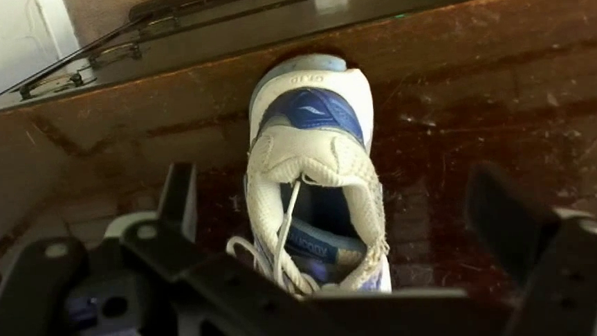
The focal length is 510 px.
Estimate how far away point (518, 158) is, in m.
0.364
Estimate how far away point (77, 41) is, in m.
1.326
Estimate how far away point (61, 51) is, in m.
1.283
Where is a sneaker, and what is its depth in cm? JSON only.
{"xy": [313, 172], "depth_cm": 27.5}
